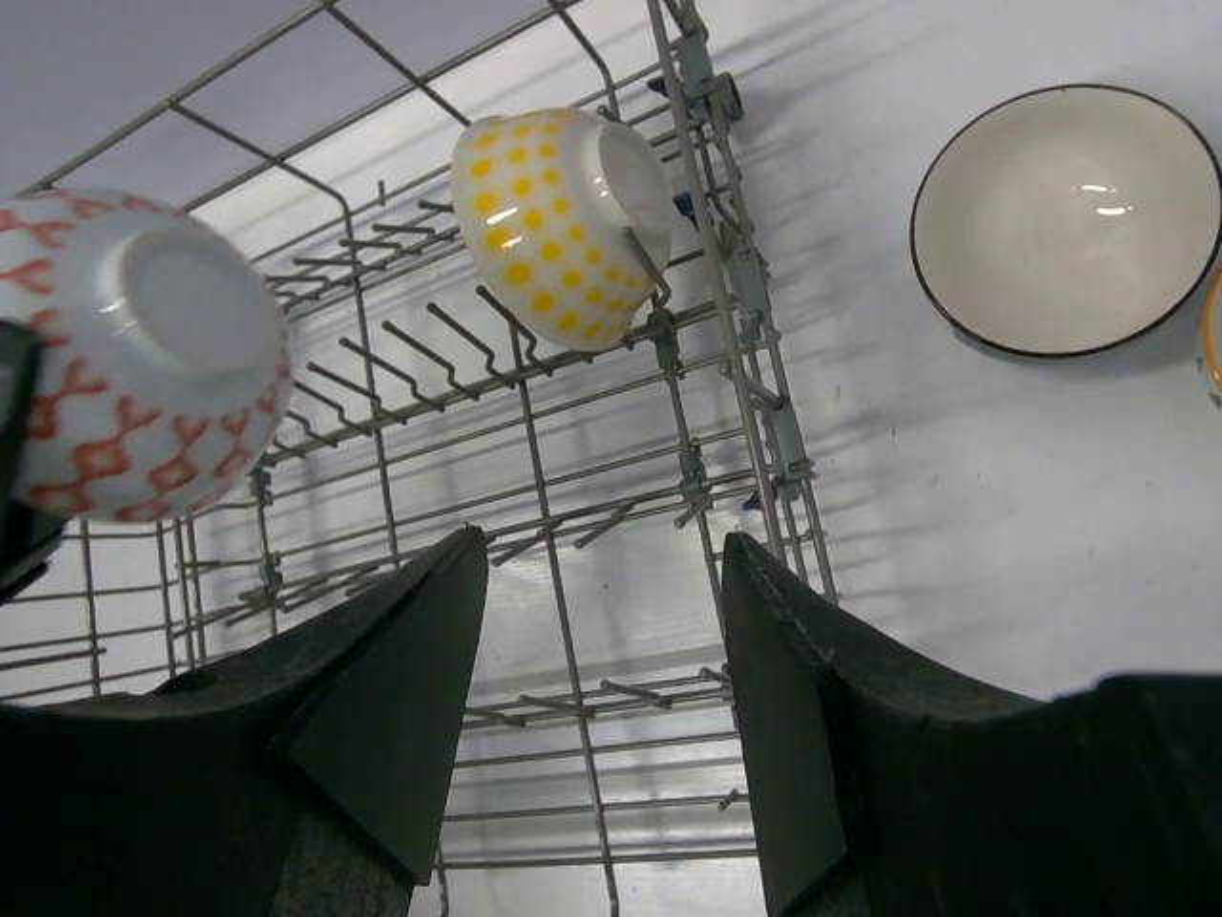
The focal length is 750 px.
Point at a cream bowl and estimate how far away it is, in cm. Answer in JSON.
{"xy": [1066, 220], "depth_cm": 34.0}
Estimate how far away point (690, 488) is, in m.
0.38
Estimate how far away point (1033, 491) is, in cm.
35.2
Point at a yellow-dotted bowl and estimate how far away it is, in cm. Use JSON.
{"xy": [552, 220], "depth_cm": 31.0}
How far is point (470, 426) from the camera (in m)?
0.47
